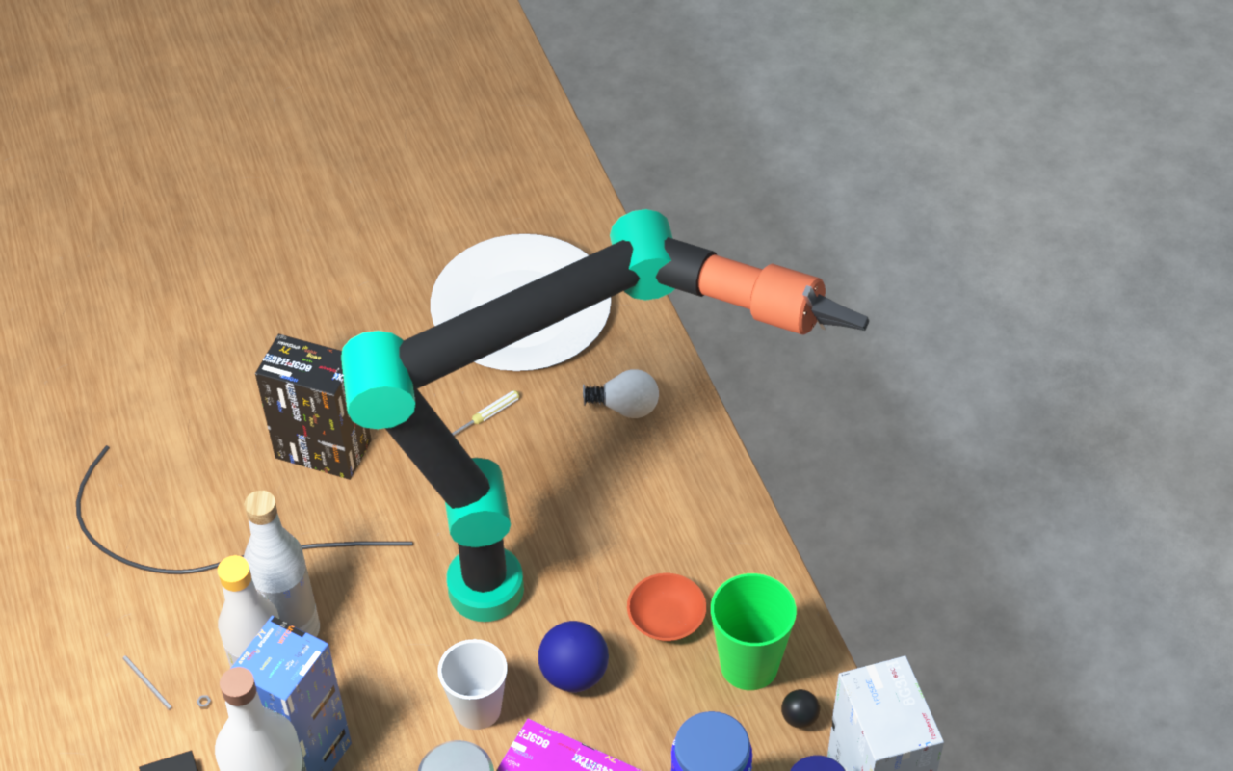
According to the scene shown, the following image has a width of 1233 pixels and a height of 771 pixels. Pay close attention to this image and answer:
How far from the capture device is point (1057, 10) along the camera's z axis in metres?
4.12

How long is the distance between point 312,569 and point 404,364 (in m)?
0.43

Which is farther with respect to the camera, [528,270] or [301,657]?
[528,270]

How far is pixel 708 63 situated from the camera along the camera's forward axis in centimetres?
403.7

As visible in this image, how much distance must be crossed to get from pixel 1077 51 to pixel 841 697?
7.878 feet

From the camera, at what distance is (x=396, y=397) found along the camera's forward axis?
188.1cm

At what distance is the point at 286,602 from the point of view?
210.0 cm

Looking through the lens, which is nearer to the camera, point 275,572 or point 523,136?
point 275,572

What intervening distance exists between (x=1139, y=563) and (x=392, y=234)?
4.672ft

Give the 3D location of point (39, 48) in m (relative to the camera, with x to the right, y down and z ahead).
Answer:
(-0.780, -0.455, 2.769)

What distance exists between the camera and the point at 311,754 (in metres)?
2.02

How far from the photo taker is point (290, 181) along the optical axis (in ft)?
8.55

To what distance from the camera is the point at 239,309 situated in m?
2.47

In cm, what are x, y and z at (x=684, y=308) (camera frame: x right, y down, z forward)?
(12.1, -13.6, 363.9)

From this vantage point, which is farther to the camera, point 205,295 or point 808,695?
point 205,295

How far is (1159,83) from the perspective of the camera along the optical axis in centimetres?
398.5

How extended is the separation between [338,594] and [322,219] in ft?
1.84
